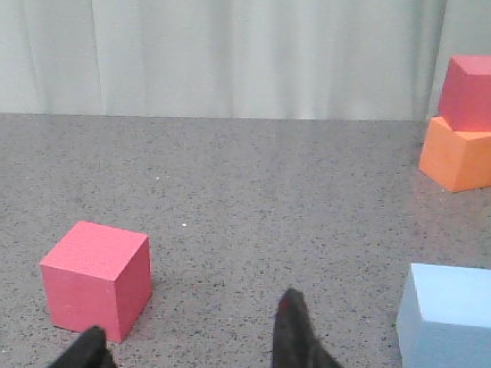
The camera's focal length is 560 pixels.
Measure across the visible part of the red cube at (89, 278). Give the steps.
Actual size ~ 9.0 cm
Edge pixels: (41, 267), (150, 292)
Apparent size = sqrt((150 - 41)**2 + (292 - 267)**2) = 112 px
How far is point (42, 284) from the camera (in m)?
0.48
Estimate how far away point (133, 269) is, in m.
0.41
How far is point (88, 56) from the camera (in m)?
0.74
